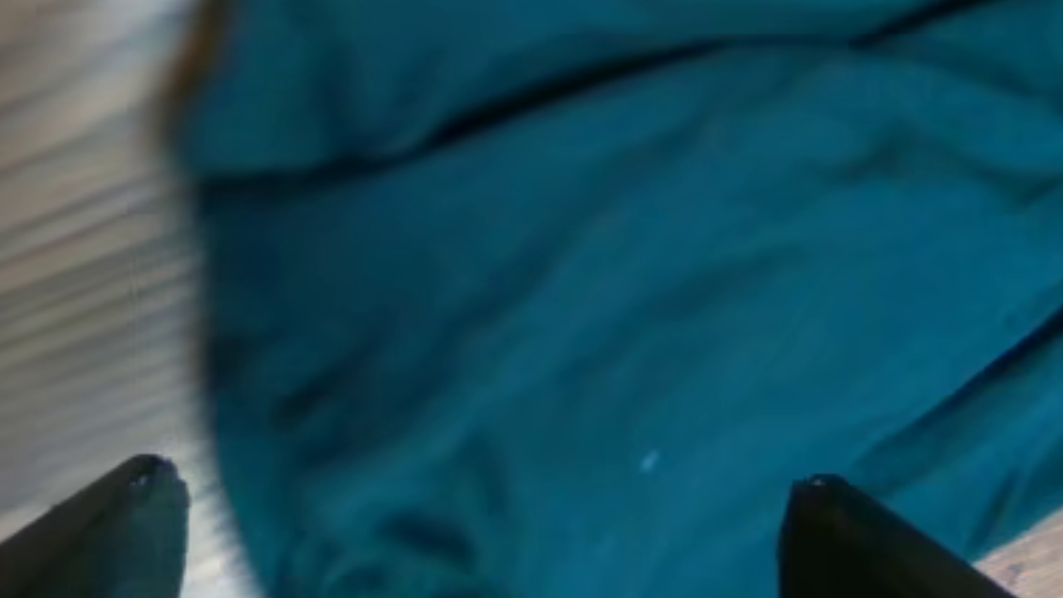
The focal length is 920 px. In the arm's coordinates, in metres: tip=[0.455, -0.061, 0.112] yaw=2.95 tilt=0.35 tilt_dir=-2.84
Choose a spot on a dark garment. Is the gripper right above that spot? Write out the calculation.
Dark garment: at (759, 181)
Going straight down, the gripper lands at: (335, 203)
Gap right in the picture: about 0.095 m
Gap up in the picture: about 0.001 m
Picture right, in the arm's axes = (cos(yaw), sin(yaw)) = (cos(2.95), sin(2.95)) = (-0.982, 0.190)
Picture up, in the arm's axes = (-sin(yaw), cos(yaw)) = (-0.190, -0.982)
Move = gap right * picture right + gap up * picture up = 0.095 * (-0.982, 0.190) + 0.001 * (-0.190, -0.982) = (-0.093, 0.017) m
Goal = tip + move = (0.455, -0.061) + (-0.093, 0.017) = (0.362, -0.044) m
Length of the move = sqrt((-0.093)^2 + 0.017^2) = 0.095 m
Lined up (within 0.02 m)? 0.095 >= 0.02, so no
